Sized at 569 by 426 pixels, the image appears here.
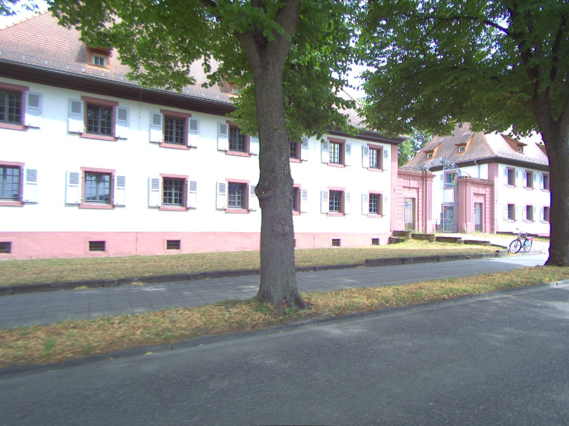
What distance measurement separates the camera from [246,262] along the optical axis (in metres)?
10.1

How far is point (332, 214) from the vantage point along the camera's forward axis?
2150 cm

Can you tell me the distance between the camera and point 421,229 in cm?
2556

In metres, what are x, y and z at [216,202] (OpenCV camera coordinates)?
(-3.48, -0.50, 17.94)

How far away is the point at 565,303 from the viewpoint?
629 centimetres

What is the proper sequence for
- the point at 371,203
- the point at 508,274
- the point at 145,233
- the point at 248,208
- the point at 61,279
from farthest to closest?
the point at 371,203
the point at 248,208
the point at 145,233
the point at 508,274
the point at 61,279

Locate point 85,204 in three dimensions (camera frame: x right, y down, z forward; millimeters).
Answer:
(-8521, -355, 15293)

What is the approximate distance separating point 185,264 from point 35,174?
9237 mm

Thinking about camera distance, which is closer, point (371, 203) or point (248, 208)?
point (248, 208)

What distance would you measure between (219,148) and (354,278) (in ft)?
39.0

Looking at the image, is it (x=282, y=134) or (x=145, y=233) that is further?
(x=145, y=233)

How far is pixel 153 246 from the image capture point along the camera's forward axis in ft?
54.0

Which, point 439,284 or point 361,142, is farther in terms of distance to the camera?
point 361,142

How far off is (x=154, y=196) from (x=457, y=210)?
2332cm

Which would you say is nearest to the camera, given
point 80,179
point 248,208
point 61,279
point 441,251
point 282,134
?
point 282,134

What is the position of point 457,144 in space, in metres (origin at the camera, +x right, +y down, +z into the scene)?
(16.60, -6.31, 33.13)

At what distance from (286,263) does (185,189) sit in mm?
12773

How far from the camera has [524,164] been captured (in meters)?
32.1

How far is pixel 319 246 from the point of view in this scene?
55.5ft

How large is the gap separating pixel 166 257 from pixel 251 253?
2.98 m

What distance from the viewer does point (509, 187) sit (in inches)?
1215

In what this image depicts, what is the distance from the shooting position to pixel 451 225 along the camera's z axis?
1127 inches

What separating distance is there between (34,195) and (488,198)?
104ft
